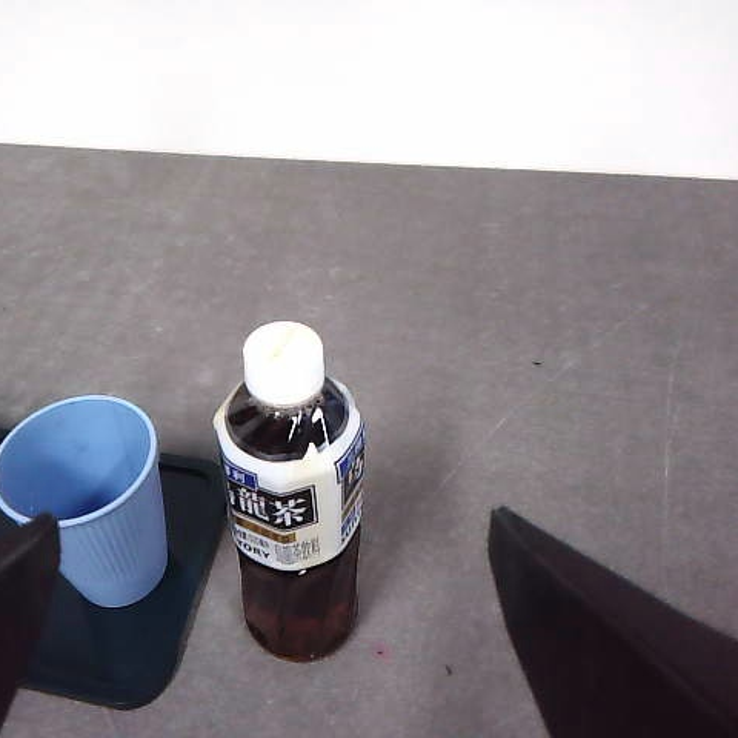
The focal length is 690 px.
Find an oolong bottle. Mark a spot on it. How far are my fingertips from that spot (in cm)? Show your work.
Where the fingertips would meet: at (279, 533), depth ≈ 12.3 cm
Oolong bottle: at (291, 492), depth ≈ 27.0 cm
Ahead = object depth - fingertip depth = 27.0 - 12.3 = 14.7 cm
Right of the fingertips ≈ 0.6 cm
Down from the fingertips ≈ 2.0 cm
Straight-line distance = sqrt(ahead^2 + right^2 + down^2) = sqrt(14.7^2 + 0.6^2 + 2.0^2) = 14.8 cm
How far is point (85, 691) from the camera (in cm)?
36.7
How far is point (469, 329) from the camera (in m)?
0.553
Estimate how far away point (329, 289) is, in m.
0.597
